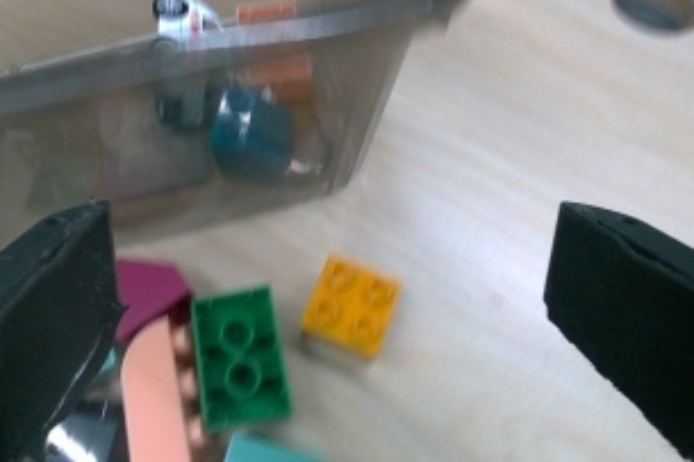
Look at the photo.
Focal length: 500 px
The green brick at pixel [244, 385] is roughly 3 cm across.
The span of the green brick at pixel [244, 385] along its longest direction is 5 cm.
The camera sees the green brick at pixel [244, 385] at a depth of 18 cm.
